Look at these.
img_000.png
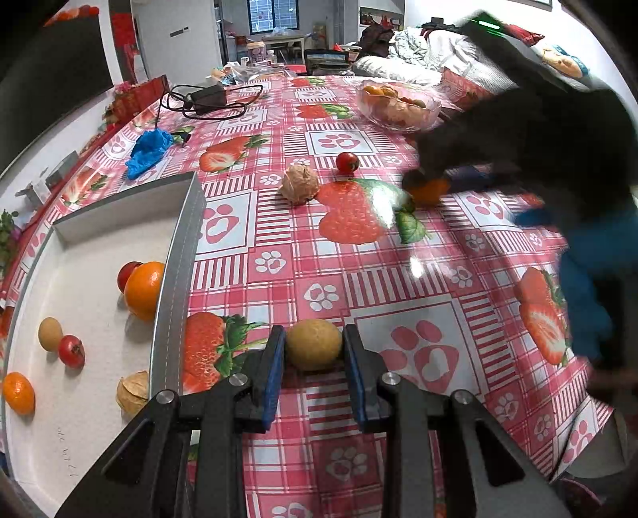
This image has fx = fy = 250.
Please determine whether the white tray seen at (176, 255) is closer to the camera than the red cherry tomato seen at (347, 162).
yes
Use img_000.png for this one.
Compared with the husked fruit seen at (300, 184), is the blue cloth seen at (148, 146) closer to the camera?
no
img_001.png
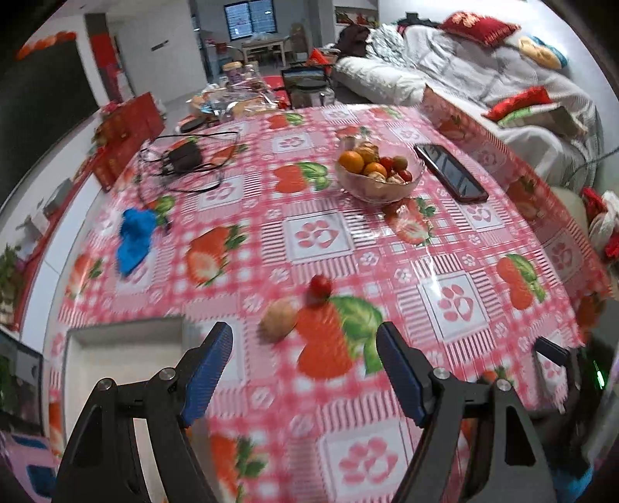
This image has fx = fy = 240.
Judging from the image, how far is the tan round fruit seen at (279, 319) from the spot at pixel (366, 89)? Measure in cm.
198.3 cm
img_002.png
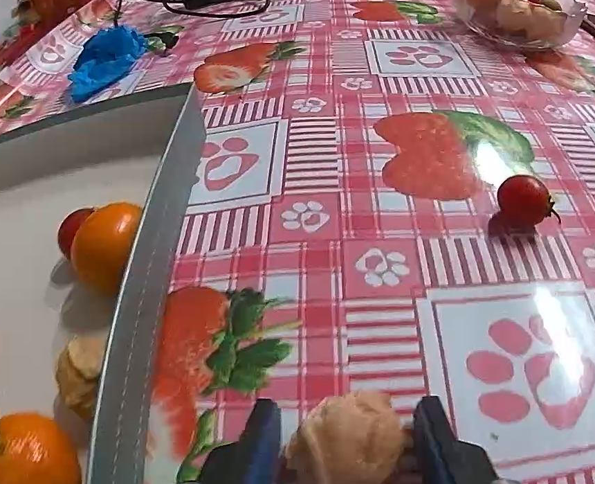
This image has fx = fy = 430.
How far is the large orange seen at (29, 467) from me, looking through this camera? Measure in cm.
8.9 cm
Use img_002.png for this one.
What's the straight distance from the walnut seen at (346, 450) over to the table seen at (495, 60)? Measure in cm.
30.0 cm
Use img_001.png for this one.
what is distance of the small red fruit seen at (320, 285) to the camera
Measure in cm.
21.9 cm
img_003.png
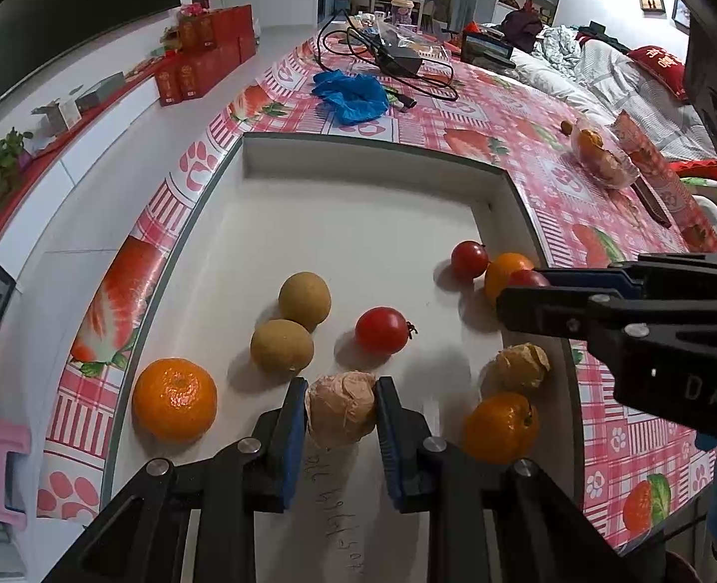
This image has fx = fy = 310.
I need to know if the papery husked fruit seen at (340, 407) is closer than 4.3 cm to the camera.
no
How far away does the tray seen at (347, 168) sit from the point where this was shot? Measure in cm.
21.9 cm
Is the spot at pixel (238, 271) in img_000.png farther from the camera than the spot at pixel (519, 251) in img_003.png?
no
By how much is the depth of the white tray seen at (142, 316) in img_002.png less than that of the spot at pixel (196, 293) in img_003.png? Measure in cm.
2.6 cm
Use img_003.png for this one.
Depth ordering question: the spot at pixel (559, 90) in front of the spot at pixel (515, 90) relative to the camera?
no
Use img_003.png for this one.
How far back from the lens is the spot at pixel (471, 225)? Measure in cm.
21.4 cm
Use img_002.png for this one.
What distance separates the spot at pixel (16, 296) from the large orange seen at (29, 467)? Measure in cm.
10.5 cm
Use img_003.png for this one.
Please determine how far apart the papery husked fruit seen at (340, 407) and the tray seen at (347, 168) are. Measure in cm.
17.8 cm
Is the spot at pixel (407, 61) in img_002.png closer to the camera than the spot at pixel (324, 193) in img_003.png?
no
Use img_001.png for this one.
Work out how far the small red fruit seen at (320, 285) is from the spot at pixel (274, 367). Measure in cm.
8.6 cm
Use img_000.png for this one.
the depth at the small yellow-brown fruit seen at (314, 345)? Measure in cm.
10.3 cm
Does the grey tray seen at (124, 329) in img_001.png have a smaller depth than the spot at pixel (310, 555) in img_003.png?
no
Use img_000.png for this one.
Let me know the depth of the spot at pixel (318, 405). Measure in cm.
10.7 cm
